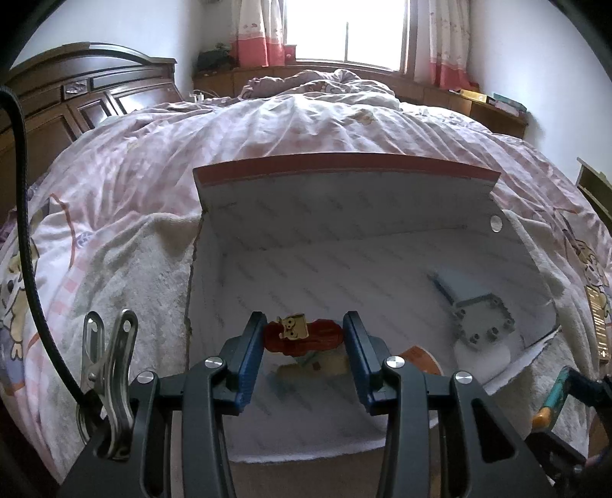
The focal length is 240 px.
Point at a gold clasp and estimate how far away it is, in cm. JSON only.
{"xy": [302, 336], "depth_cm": 10.7}
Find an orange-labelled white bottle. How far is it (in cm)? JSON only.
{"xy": [421, 358], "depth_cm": 11.2}
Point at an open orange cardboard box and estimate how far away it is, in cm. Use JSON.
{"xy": [344, 172], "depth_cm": 16.0}
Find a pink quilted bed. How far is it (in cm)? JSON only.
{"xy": [306, 126], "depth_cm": 36.9}
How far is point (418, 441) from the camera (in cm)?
4.1
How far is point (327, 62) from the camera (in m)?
1.853
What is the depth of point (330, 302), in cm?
17.7
